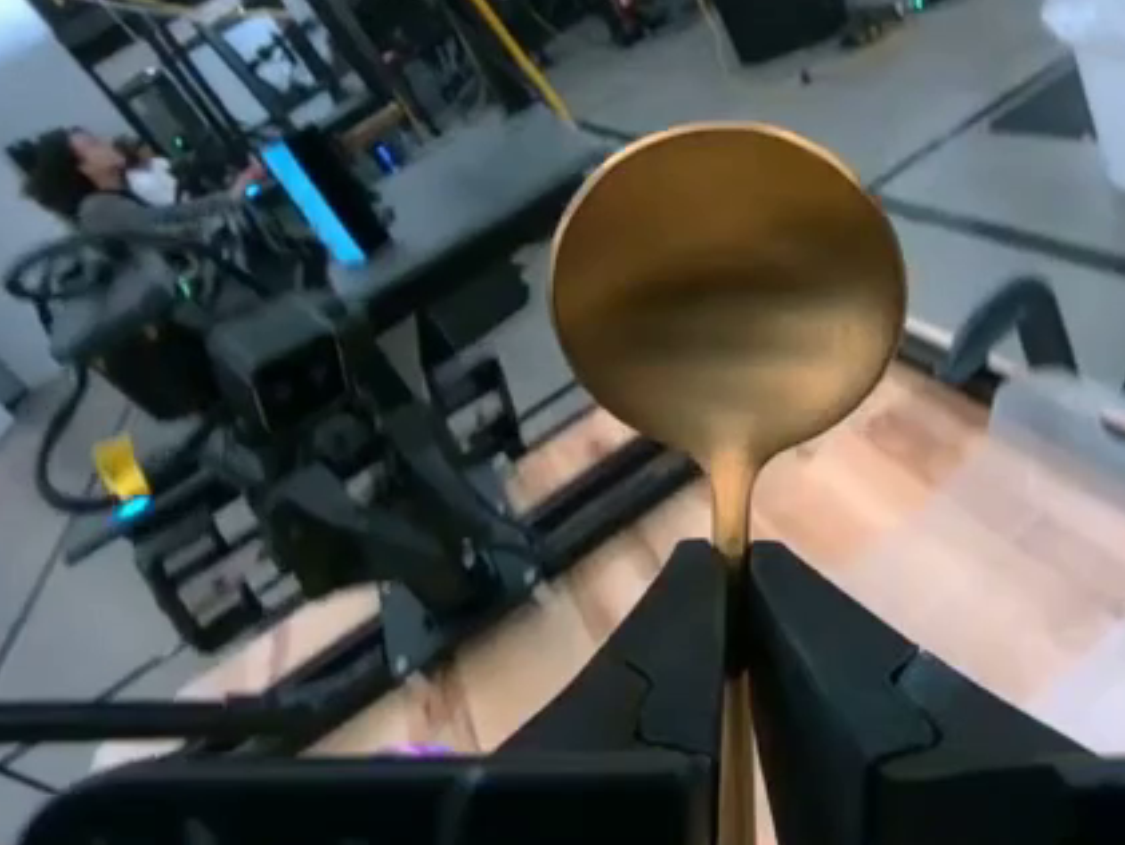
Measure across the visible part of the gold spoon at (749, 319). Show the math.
Actual span ≈ 4.2 cm
Edge pixels: (619, 152), (832, 427)
Apparent span = sqrt((832 - 619)^2 + (427 - 152)^2) = 348 px
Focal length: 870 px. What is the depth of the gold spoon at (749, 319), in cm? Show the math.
Depth = focal length * actual span / apparent span = 870 * 4.2 / 348 = 10.5 cm
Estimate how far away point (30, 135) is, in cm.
481.8
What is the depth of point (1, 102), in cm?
471.8
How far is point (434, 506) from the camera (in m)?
0.38
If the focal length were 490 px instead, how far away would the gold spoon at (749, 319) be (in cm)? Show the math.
Depth = focal length * actual span / apparent span = 490 * 4.2 / 348 = 5.9 cm
